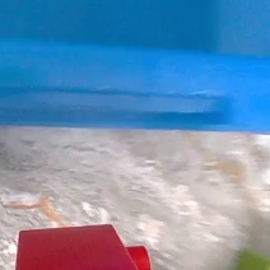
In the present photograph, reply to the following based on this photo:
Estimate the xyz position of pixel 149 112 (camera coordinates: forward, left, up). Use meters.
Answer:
(0.103, -0.003, 0.004)

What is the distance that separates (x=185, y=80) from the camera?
100mm

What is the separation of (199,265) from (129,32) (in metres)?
0.078

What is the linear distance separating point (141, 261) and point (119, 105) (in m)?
0.031

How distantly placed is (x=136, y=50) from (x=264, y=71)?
0.089 ft

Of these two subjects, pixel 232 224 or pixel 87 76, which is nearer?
pixel 87 76

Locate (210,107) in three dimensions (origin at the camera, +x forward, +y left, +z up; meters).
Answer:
(0.104, -0.015, 0.005)

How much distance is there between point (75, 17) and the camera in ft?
0.481

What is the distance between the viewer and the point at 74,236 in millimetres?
84

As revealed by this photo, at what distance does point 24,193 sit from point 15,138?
1.6 centimetres

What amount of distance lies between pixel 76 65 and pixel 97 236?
0.103ft

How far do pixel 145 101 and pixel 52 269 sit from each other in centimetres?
4.2

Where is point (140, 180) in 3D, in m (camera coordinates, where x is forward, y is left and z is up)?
(0.158, -0.002, -0.014)

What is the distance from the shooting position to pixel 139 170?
157mm

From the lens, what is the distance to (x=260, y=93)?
10.5 cm

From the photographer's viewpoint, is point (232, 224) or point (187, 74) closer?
point (187, 74)

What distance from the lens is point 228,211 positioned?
169 mm

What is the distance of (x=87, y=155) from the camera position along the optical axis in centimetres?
15.1

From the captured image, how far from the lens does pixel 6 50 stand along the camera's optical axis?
88 mm

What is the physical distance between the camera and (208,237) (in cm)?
16.6

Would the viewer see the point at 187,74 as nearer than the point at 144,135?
Yes
